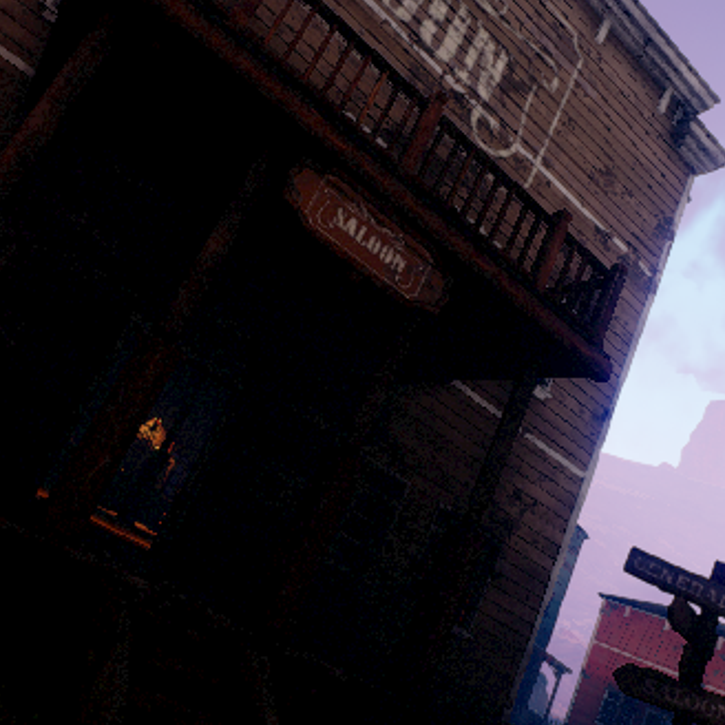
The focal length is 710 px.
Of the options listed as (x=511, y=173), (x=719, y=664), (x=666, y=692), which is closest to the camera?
(x=666, y=692)

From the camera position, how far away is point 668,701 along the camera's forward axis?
6.74 m

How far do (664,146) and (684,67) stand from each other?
1.50 metres

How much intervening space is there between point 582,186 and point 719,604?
7617 millimetres

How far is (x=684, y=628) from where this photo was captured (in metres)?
6.76

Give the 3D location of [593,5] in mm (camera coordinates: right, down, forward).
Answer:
(4028, -6343, 12694)

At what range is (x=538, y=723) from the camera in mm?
36698

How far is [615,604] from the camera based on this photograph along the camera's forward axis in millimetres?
34063

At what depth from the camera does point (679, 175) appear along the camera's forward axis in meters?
13.9

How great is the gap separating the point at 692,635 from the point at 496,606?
4.35 metres

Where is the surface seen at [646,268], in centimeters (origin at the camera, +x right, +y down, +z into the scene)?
(509, -174, 1325)

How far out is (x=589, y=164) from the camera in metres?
12.5

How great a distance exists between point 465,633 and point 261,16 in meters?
9.02

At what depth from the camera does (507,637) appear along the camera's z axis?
1109cm

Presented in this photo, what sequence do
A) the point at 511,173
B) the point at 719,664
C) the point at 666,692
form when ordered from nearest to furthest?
1. the point at 666,692
2. the point at 511,173
3. the point at 719,664

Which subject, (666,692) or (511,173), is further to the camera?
(511,173)

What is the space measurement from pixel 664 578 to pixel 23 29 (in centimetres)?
884

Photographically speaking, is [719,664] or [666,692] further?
[719,664]

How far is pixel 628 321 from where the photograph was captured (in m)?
12.9

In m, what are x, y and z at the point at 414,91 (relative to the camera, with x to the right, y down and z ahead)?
(0.45, -2.49, 6.46)

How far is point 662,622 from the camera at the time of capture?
3248cm

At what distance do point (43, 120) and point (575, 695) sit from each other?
34.7 m
